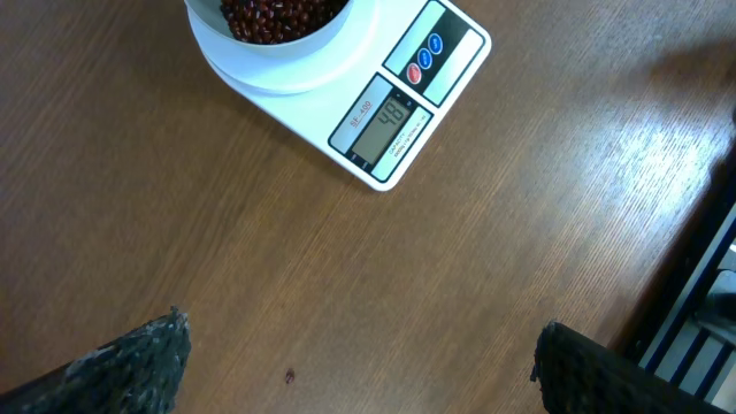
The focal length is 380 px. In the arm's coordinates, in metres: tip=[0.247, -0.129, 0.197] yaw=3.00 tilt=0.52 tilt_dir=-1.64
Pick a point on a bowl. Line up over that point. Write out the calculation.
Bowl: pixel (303, 46)
Where the gripper would land: (378, 264)
Error right in the image ~ -0.049 m
Error up in the image ~ 0.148 m
Image right, in the arm's axes = (cos(yaw), sin(yaw)) = (cos(3.00), sin(3.00)) = (-0.990, 0.141)
Image up, in the arm's axes = (-sin(yaw), cos(yaw)) = (-0.141, -0.990)
Move = error right * image right + error up * image up = -0.049 * (-0.990, 0.141) + 0.148 * (-0.141, -0.990) = (0.028, -0.153) m
Goal = tip + move = (0.247, -0.129) + (0.028, -0.153) = (0.275, -0.282) m
Distance to move = sqrt(0.028**2 + (-0.153)**2) = 0.156 m
Already lined up (within 0.02 m)? 0.156 >= 0.02, so no
